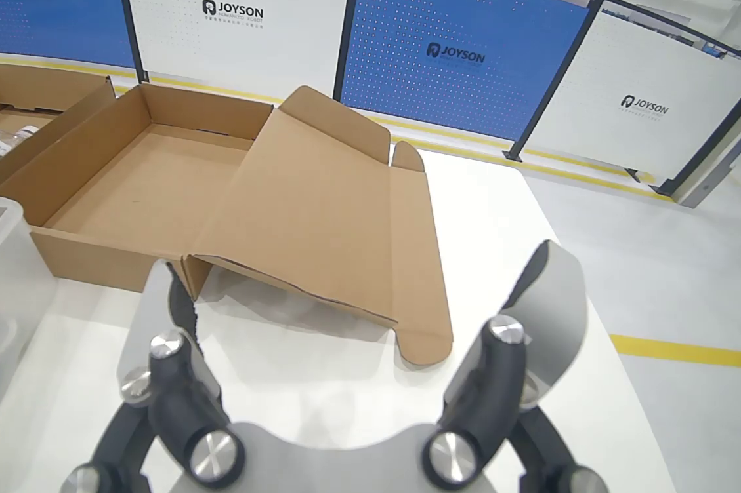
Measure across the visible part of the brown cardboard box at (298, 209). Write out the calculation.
True size ≈ 47.9 cm
Edge pixels: (48, 148), (436, 243)
Size in pixels = √((436 - 48)² + (243 - 148)²) = 399 px
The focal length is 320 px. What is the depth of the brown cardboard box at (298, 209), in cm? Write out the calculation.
Distance = focal length · true size / size in pixels = 320 · 47.9 / 399 = 38.4 cm
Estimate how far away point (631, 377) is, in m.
1.183
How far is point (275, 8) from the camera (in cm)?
199.9
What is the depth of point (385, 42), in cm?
209.3
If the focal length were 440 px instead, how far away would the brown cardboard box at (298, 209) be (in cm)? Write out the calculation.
Distance = focal length · true size / size in pixels = 440 · 47.9 / 399 = 52.8 cm
